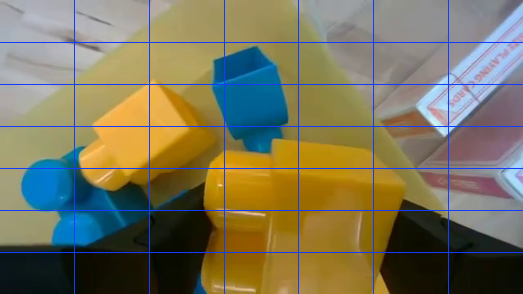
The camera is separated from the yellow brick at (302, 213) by 7.9 cm.
